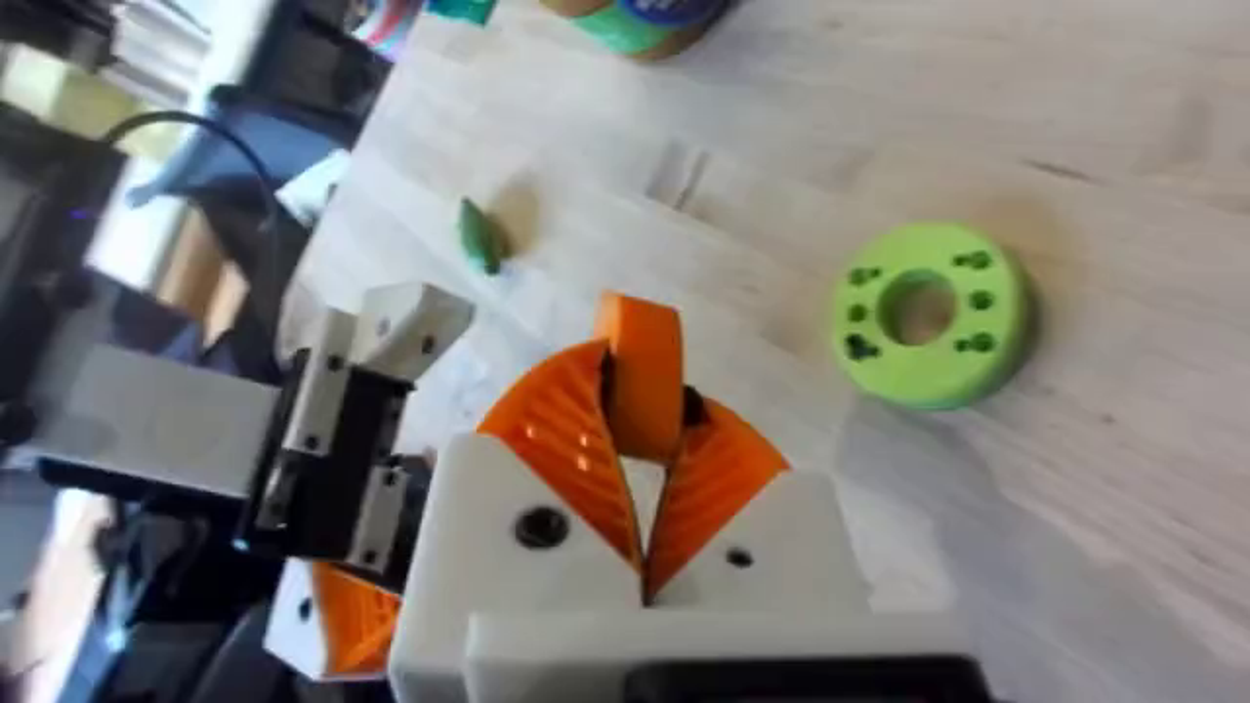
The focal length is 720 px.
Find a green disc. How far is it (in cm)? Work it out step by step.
Pixel: (940, 372)
Opposite edges: (834, 317), (1028, 317)
Apparent size = 1028 - 834 = 194 px
Actual size: about 8.5 cm
Distance = focal length * actual size / apparent size = 720 * 8.5 / 194 = 31.5 cm
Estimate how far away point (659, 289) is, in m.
0.475
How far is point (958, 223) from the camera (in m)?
0.349
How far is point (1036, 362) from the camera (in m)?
0.308
